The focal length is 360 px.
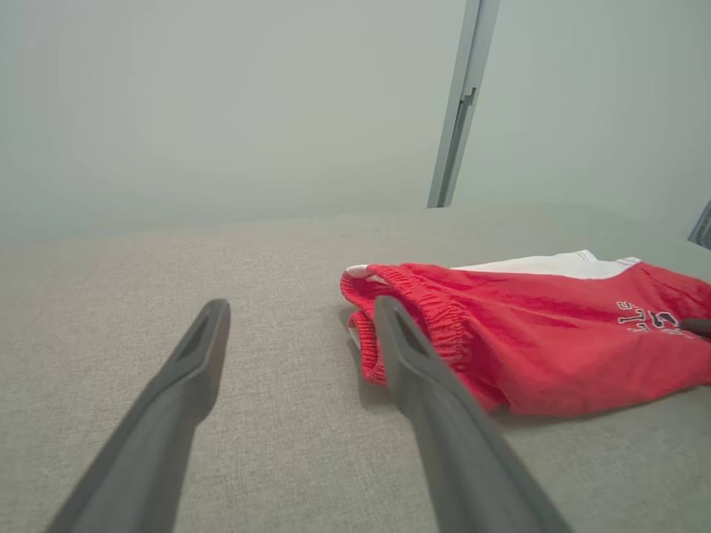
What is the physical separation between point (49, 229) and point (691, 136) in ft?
5.131

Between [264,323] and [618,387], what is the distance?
0.774 feet

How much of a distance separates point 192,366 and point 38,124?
0.727 metres

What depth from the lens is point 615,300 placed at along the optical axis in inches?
11.43

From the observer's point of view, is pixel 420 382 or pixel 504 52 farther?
pixel 504 52

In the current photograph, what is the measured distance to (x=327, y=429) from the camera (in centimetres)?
20.5

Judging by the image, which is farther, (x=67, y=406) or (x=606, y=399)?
(x=606, y=399)

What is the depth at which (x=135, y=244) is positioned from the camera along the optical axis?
380 mm

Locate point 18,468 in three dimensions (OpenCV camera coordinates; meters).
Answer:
(-0.175, 0.106, 0.159)

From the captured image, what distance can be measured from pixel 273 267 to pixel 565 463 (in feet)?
0.861

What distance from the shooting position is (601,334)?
10.16 inches

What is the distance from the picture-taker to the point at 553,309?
27.1 centimetres

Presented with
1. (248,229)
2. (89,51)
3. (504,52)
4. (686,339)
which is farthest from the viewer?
(504,52)

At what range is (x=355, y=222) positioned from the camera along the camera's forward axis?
472 mm

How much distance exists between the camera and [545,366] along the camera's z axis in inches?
8.95

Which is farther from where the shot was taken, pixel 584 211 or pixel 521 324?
pixel 584 211

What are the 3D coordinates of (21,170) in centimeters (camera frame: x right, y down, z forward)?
(-58.1, -17.1, 56.1)

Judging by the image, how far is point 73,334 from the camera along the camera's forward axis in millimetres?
240

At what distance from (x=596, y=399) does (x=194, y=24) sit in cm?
70.3

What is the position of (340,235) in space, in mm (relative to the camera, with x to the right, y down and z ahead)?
(-19, -36, 431)

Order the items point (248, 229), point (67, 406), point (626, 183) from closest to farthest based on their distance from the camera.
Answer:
point (67, 406), point (248, 229), point (626, 183)

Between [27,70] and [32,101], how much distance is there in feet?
0.147

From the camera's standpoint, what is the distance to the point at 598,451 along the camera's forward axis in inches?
8.56
